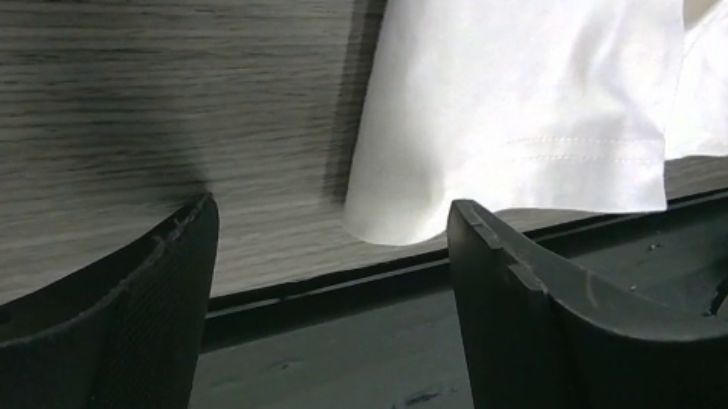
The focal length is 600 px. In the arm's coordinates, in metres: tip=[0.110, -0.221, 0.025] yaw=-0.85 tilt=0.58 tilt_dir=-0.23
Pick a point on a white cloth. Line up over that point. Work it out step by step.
White cloth: pixel (542, 31)
Where the gripper would land: (309, 179)
Offset right in the picture ≈ 0.064 m
Offset up in the picture ≈ 0.034 m
Picture right, in the arm's axes = (cos(yaw), sin(yaw)) = (cos(-0.85), sin(-0.85)) = (0.660, -0.751)
Picture up, in the arm's axes = (-sin(yaw), cos(yaw)) = (0.751, 0.660)
Move = offset right × picture right + offset up × picture up = 0.064 × (0.660, -0.751) + 0.034 × (0.751, 0.660) = (0.068, -0.026) m
Goal = tip + move = (0.110, -0.221) + (0.068, -0.026) = (0.178, -0.247) m
Length of the move = √(0.068² + (-0.026)²) = 0.073 m
Already lined up (within 0.02 m)? 0.073 ≥ 0.02, so no
